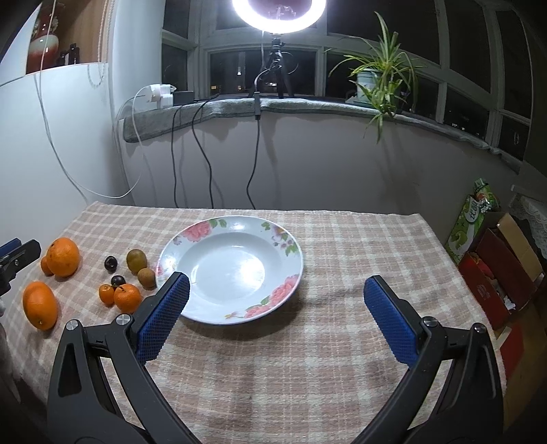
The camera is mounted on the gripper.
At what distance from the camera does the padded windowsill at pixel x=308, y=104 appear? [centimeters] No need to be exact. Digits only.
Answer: 44
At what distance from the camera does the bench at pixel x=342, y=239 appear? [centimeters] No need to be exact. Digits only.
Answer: 32
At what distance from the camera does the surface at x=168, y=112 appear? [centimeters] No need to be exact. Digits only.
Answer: 45
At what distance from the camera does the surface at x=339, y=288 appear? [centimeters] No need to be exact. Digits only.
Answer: 24
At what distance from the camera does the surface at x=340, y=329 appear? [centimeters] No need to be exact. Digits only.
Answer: 19
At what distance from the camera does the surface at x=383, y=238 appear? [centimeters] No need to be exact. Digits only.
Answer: 33
